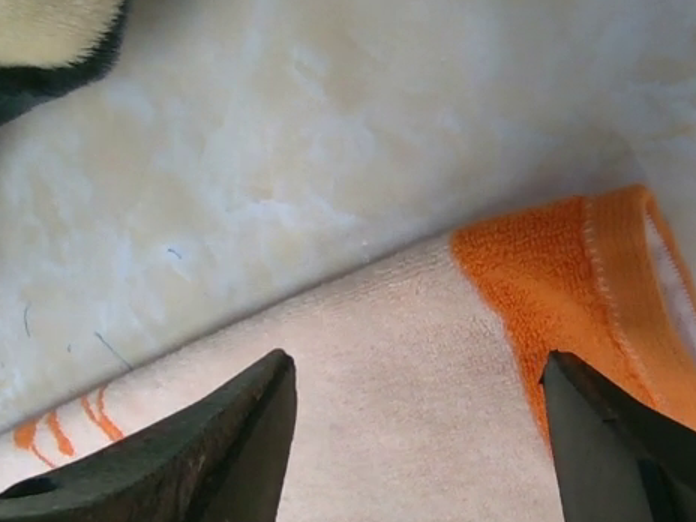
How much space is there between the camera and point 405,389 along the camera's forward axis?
0.709 feet

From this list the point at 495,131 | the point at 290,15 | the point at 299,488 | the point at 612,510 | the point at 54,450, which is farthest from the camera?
the point at 54,450

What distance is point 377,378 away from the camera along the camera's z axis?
0.726ft

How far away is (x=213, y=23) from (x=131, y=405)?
0.17 metres

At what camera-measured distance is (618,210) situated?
15.6cm

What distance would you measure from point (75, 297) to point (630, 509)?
0.27 meters

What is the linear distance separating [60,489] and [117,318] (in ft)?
0.72

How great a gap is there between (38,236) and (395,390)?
0.17 meters

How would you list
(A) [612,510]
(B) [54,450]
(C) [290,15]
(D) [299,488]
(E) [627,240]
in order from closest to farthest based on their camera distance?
(A) [612,510]
(E) [627,240]
(C) [290,15]
(D) [299,488]
(B) [54,450]

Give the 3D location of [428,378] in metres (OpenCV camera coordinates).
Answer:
(0.027, 0.038, 0.210)

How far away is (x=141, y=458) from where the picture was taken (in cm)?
8.8

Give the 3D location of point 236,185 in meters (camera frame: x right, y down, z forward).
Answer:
(-0.037, -0.026, 0.230)

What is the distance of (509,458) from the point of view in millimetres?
202

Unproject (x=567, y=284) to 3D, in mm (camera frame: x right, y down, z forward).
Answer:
(58, 6, 165)

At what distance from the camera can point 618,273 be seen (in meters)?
0.16

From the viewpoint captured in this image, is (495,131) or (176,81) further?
(176,81)

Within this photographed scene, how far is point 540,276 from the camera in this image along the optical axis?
0.555 ft

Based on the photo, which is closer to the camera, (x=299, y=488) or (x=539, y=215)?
(x=539, y=215)

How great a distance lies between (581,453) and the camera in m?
0.11

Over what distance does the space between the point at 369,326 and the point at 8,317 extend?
0.654 feet

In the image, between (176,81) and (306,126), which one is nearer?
(306,126)

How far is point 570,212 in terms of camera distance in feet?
0.53
